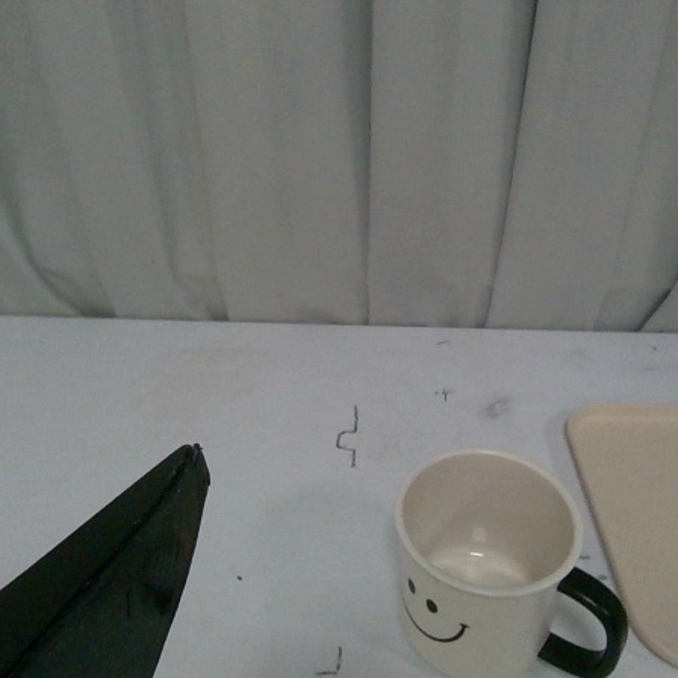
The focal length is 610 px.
**How far does the hand have to reach forward to get level with the mug @ (488, 525) (inches)? A rough figure will do. Spell it out.**
Seven inches

**How far do I need to slide sideways to line up with the mug @ (488, 525) (inches)? A rough figure will do. Spell it out.**
Right by two inches

